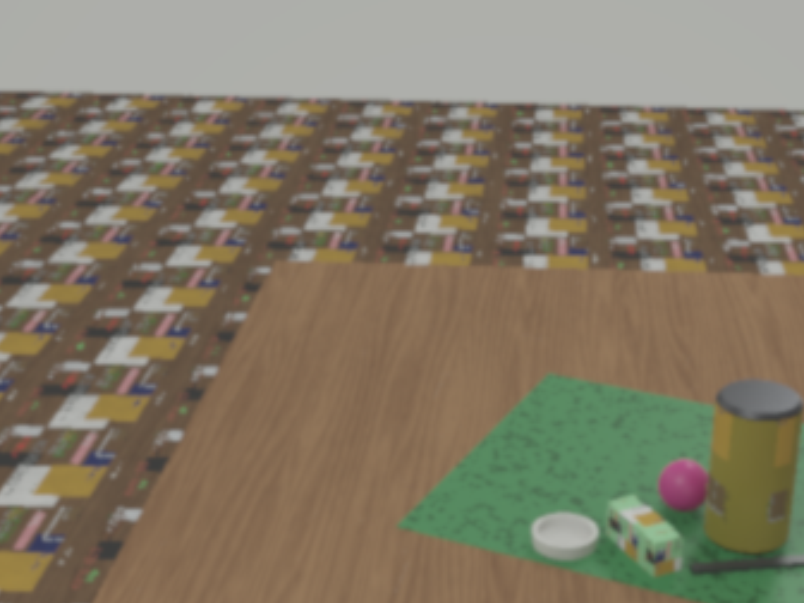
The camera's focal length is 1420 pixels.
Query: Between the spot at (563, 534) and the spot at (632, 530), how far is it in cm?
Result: 6.2
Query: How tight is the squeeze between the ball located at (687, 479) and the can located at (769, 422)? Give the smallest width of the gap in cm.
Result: 0.7
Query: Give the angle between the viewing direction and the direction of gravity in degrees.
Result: 68
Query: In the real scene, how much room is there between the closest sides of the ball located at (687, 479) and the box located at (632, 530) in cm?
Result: 3.3
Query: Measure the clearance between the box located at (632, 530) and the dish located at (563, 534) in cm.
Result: 1.0
